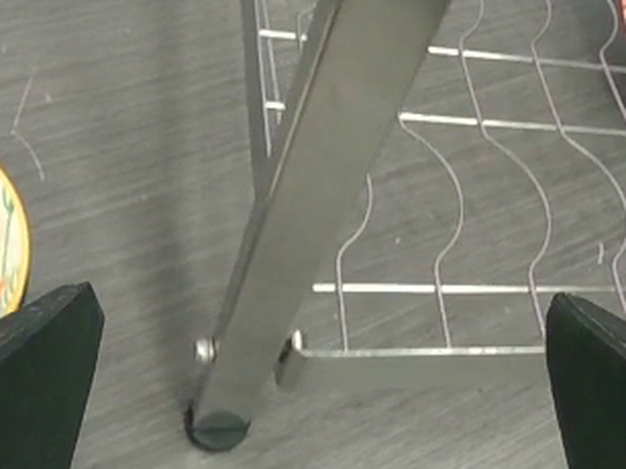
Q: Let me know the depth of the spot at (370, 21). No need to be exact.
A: 131 millimetres
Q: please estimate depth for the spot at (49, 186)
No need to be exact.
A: 334 millimetres
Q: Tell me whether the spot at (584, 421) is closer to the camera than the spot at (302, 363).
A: yes
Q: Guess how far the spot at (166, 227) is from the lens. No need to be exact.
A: 336 millimetres
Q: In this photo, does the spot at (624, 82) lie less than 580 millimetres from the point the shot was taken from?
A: yes
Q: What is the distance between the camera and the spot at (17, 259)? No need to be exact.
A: 239 millimetres
